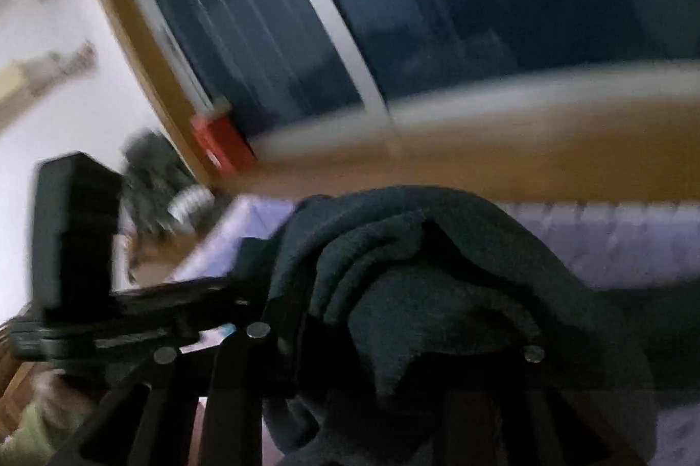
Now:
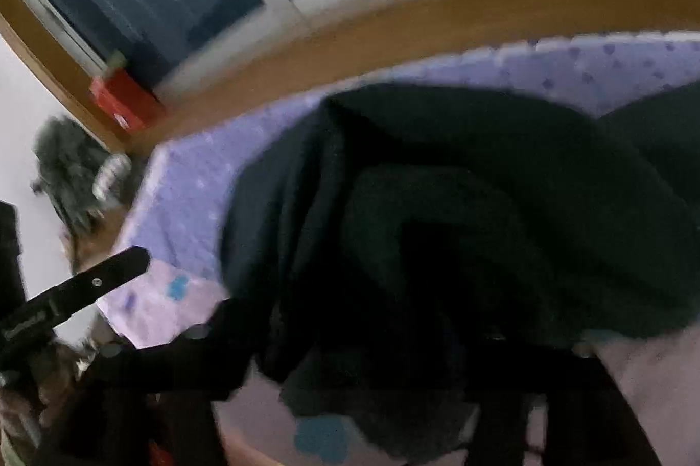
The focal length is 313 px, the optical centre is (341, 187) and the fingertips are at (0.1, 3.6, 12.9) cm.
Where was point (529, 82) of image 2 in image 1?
[564, 249]
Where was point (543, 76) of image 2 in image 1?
[577, 245]
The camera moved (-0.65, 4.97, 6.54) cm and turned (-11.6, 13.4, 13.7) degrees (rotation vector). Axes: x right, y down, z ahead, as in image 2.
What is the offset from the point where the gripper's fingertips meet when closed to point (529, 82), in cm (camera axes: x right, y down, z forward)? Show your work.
Match in image 1: (564, 249)
Lens distortion: too large to triangulate
Estimated depth ≈ 23.8 cm
Right of the camera ≈ 17.3 cm
Down from the camera ≈ -9.6 cm
Offset = (right, down, depth) - fingertips = (17.3, -9.6, 23.8) - (0.1, 3.6, 12.9) = (17.2, -13.2, 10.9) cm
Would the fingertips close on that exact spot? no
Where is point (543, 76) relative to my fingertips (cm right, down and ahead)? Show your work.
Match in image 1: (577, 245)
Lens distortion: too large to triangulate
Estimated depth ≈ 23.2 cm
Right of the camera ≈ 18.7 cm
Down from the camera ≈ -10.3 cm
Offset = (right, down, depth) - fingertips = (18.7, -10.3, 23.2) - (0.1, 3.6, 12.9) = (18.6, -13.9, 10.3) cm
Would the fingertips close on that exact spot? no
